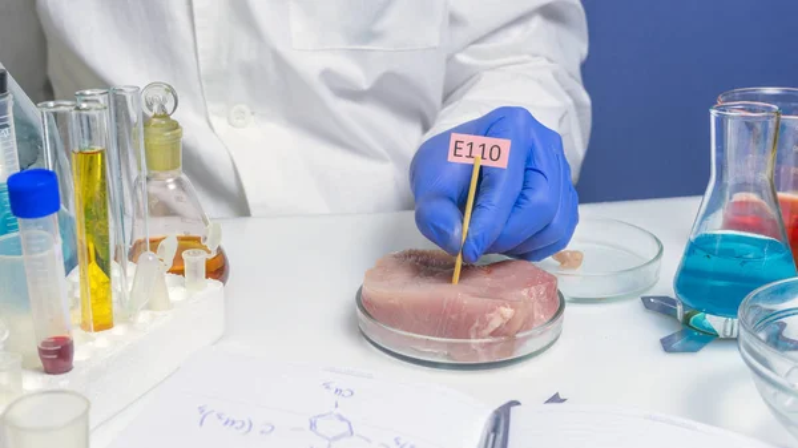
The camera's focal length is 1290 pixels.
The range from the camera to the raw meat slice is 64 cm.
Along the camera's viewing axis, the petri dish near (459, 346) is 64 cm out.
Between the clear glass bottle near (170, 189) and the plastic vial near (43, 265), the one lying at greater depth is the clear glass bottle.
